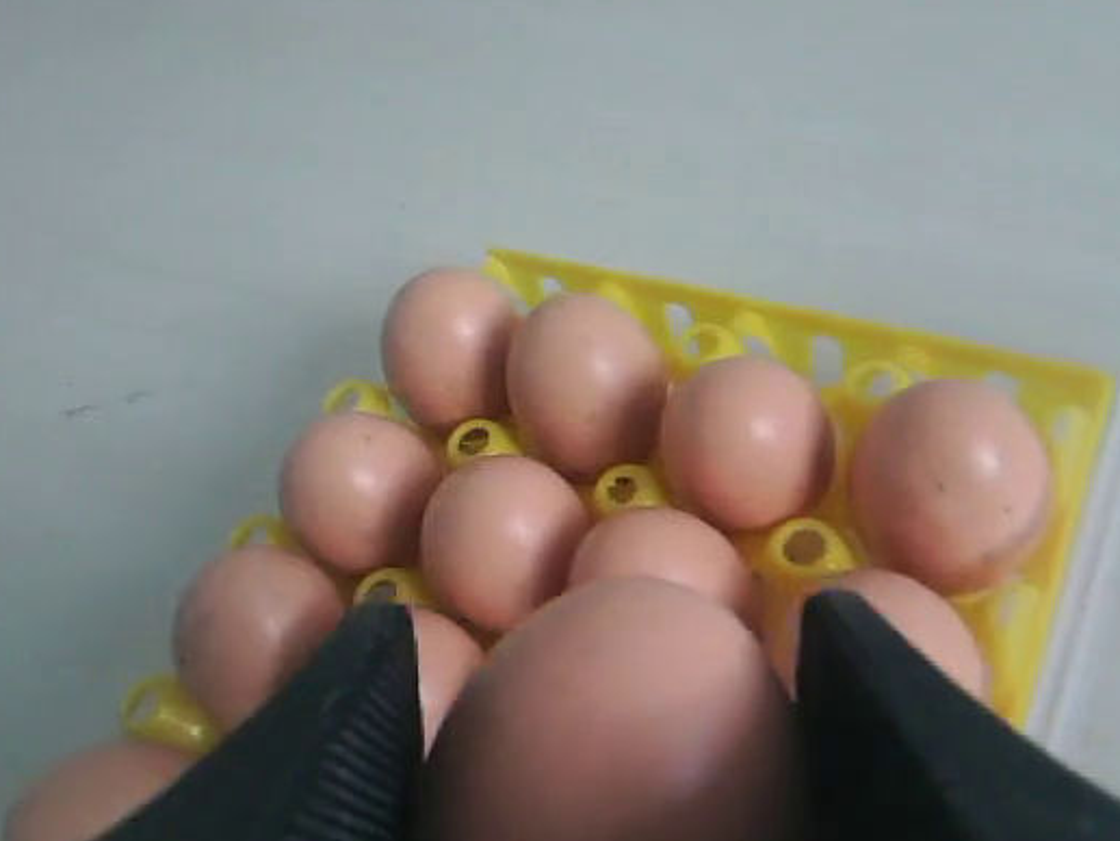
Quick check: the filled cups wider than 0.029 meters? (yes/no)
yes

